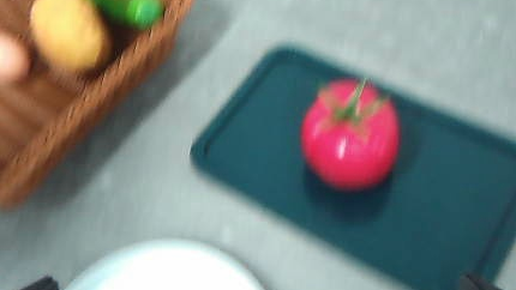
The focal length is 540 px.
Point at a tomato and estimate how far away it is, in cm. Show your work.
Location: (349, 134)
Endpoints: (350, 79), (350, 191)
Size in pixels = 191 − 79 = 112 px
Real size ≈ 8.8 cm
Depth = focal length × real size ÷ size in pixels = 540 × 8.8 ÷ 112 = 42.4 cm
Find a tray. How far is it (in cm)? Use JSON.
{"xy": [453, 201], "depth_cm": 43.4}
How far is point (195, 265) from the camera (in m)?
0.42
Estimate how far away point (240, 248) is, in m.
0.44
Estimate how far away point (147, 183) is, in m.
0.48
